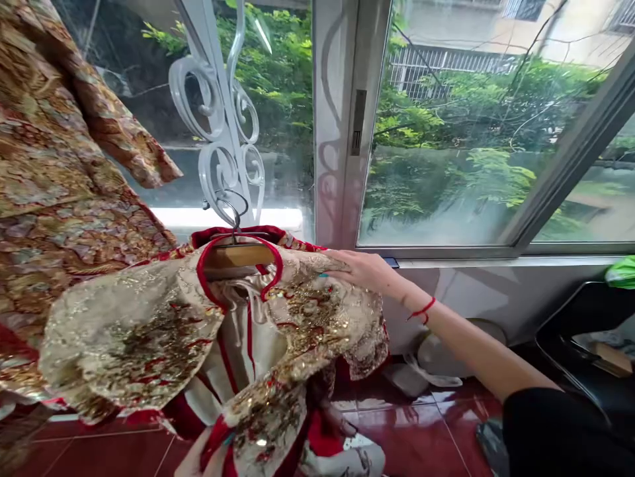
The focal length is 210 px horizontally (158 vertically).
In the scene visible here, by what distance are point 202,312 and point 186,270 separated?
94 mm

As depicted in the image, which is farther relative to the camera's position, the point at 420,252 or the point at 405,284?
the point at 420,252

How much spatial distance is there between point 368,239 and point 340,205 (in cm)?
21.9

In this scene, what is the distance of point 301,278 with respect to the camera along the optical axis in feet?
1.065

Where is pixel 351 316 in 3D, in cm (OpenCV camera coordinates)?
(5.9, 17.7, 36.0)

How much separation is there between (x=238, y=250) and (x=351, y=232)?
1.644ft

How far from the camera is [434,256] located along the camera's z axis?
839mm

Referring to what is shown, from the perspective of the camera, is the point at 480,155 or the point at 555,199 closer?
the point at 555,199

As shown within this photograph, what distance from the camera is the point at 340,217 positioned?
706mm

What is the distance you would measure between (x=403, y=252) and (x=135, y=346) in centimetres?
78.7

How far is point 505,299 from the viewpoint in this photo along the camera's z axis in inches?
39.52

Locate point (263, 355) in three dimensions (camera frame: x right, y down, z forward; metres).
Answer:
(-0.094, 0.277, 0.397)

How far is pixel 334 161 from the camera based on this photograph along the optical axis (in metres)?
0.591

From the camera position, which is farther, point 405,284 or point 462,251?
point 462,251

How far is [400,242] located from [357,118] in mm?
545

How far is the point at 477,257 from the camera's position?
85.7 cm

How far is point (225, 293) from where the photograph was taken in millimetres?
319

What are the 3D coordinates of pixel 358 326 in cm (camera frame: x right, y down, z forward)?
(6.8, 19.2, 34.6)

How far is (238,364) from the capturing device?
45.6 cm

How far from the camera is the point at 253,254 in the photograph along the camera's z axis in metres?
0.319

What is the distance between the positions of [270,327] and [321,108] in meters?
0.635

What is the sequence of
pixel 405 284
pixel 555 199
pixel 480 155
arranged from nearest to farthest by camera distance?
pixel 405 284
pixel 555 199
pixel 480 155

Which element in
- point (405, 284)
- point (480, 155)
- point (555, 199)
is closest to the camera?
point (405, 284)
